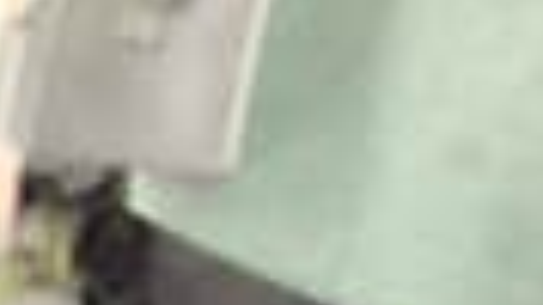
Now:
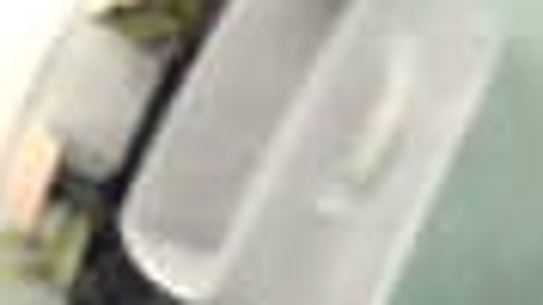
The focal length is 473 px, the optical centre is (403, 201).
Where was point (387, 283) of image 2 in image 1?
[239, 108]
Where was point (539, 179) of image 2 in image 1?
out of view
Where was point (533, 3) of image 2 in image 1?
out of view
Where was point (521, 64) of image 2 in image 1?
out of view
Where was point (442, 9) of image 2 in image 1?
out of view
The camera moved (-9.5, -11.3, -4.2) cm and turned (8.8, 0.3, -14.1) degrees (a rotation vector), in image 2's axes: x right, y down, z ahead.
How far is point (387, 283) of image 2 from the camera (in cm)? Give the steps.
Same point in image 1: (239, 108)
Lens distortion: too large to triangulate
Depth by eye: about 38.7 cm
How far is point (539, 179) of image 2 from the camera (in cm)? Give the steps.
Same point in image 1: out of view, so can't triangulate
Depth by eye: about 36.5 cm
